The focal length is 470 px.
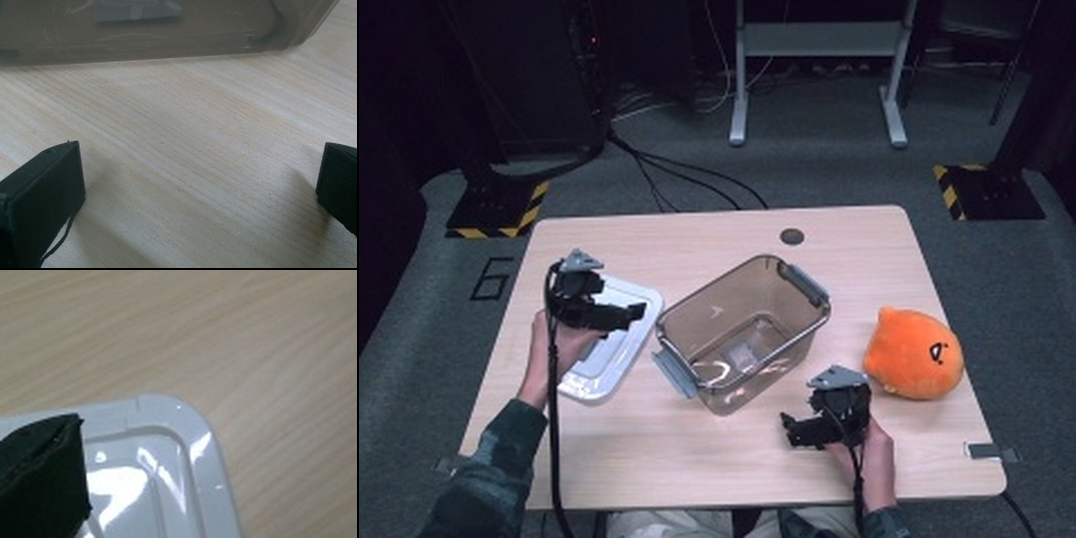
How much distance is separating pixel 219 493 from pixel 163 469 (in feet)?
0.105

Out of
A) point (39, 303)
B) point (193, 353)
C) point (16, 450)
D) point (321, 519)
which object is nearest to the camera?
point (16, 450)

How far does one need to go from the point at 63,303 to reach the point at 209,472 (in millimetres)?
158

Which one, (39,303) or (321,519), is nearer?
(321,519)

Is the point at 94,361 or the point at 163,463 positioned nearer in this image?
the point at 163,463

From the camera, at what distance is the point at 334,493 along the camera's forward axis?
23.7 centimetres

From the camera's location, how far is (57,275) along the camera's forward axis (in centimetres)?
33.9

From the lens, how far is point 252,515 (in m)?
0.234

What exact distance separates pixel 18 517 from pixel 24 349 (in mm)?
244

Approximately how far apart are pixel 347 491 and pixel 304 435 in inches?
1.55

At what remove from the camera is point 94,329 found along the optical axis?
309 mm

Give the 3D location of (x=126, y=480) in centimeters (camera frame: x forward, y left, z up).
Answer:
(24.4, 2.5, -3.9)

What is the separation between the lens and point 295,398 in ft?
0.887

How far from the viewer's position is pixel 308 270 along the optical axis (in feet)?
1.082

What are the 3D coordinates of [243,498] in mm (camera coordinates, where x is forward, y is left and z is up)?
(239, -34, -49)

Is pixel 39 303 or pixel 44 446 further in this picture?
pixel 39 303

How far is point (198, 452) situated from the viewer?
9.66 inches

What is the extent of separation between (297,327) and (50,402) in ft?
0.520

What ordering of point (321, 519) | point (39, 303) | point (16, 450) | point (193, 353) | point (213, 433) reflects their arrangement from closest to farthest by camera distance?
point (16, 450) → point (321, 519) → point (213, 433) → point (193, 353) → point (39, 303)

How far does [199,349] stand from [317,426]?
8.8 centimetres

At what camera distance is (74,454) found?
0.092 m

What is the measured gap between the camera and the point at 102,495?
241mm

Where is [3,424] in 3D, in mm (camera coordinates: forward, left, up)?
(266, 91, -11)
